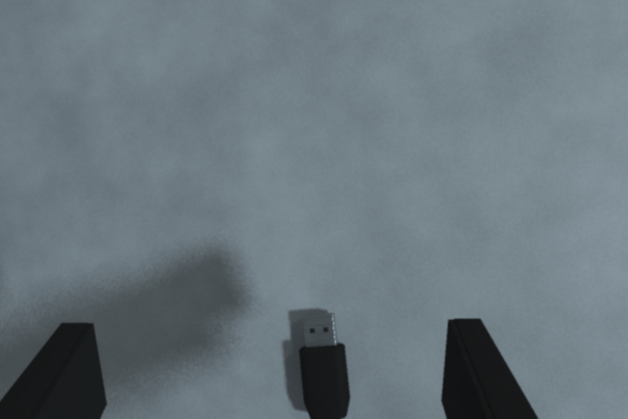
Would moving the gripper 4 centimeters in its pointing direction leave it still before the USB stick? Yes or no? yes
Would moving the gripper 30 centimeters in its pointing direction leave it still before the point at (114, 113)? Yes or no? no
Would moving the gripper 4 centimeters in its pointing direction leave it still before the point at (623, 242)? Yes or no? yes
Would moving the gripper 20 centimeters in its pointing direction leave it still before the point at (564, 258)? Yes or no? no
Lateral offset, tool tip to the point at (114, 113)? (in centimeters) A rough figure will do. left by 8 centimeters
